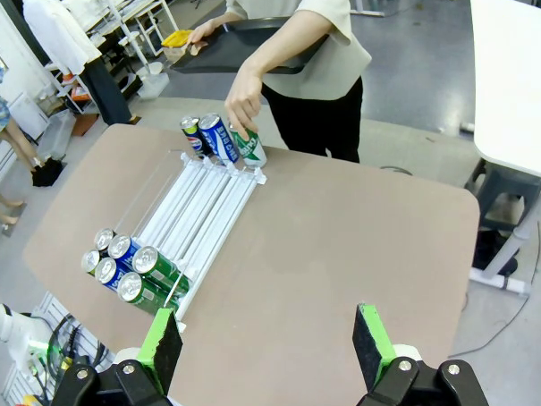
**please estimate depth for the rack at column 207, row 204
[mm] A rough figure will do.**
About 732mm.

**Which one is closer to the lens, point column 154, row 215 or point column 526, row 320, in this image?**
Point column 154, row 215, by the look of it.

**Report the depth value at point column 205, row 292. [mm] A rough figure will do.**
Point column 205, row 292 sits about 617mm away.

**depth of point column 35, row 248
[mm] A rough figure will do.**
About 856mm.

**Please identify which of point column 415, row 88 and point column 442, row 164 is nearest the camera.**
Point column 442, row 164 is in front.

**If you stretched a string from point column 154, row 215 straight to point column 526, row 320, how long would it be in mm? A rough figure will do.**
That's roughly 1575mm.

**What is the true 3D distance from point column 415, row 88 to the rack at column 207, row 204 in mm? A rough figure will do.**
It's about 1951mm.

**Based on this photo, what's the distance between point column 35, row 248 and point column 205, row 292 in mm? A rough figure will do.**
680mm

